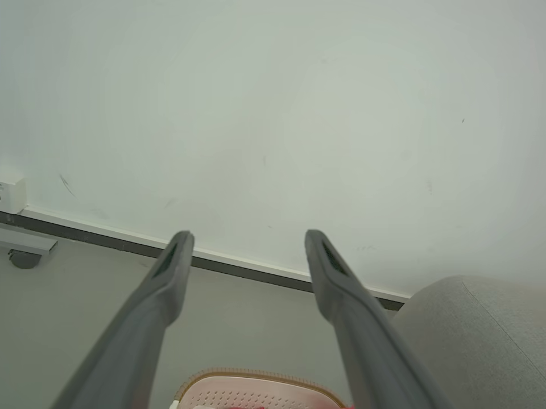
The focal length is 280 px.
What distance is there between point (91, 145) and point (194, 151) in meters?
0.247

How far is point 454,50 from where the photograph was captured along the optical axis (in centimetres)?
60.5

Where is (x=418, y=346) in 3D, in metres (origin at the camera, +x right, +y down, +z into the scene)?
(0.304, 0.298, 0.590)

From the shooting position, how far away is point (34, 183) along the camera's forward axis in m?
0.643

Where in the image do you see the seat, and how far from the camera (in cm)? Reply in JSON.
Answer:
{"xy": [503, 335], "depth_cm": 48.3}

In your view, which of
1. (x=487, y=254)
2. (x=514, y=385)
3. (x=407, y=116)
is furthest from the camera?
(x=487, y=254)

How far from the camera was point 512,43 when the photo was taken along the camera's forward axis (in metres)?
0.607

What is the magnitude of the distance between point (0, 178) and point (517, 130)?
1243 mm

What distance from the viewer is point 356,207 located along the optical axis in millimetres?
762

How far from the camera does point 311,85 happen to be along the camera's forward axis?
61.0cm

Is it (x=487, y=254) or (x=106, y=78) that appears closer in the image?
(x=106, y=78)

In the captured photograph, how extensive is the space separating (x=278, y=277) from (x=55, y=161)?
2.240 ft

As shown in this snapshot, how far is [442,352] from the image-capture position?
21.21 inches

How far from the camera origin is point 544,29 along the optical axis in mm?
597

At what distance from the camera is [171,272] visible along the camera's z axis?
0.270ft

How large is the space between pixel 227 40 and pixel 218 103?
0.400 feet

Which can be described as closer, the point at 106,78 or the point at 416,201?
the point at 106,78

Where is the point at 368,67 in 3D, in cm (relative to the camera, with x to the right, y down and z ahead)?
(19.7, -28.4, 60.6)
